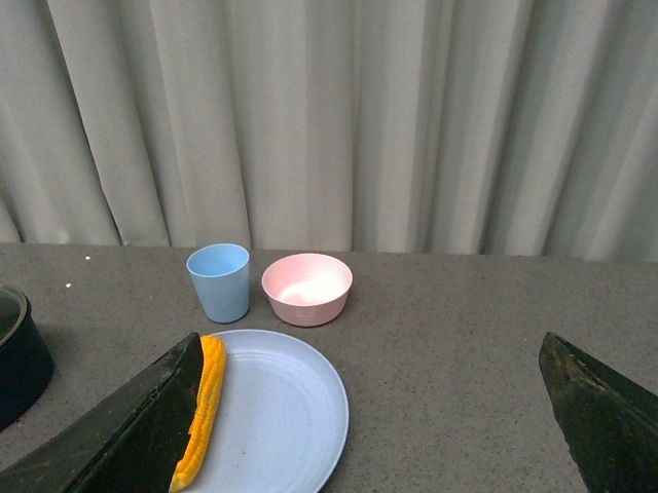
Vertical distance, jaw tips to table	0.278 metres
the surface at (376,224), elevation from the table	0.041 metres
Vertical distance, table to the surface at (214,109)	0.235 metres
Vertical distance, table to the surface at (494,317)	0.000 metres
